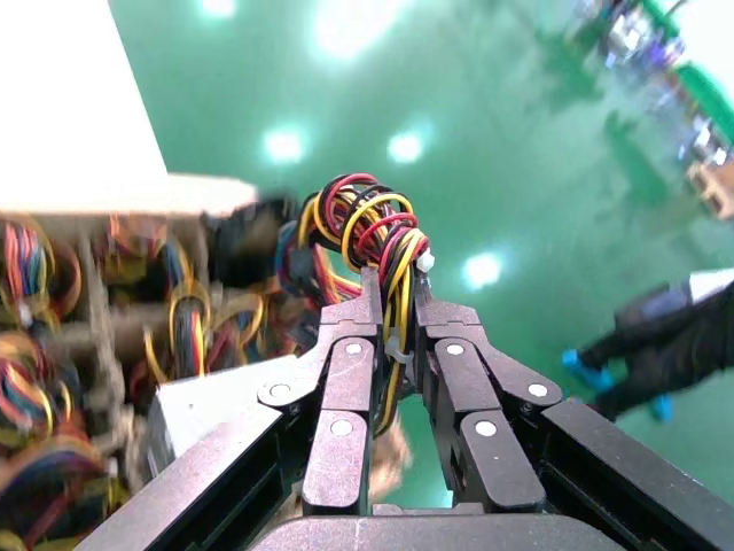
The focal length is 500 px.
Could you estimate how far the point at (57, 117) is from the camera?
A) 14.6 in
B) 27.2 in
B
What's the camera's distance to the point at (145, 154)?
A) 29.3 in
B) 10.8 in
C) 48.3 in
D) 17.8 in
A
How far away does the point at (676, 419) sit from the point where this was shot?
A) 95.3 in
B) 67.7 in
A
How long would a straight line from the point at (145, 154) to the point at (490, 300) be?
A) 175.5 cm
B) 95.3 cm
A
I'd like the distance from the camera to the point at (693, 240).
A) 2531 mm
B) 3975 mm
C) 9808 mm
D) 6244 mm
B
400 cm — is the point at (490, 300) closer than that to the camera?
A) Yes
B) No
A
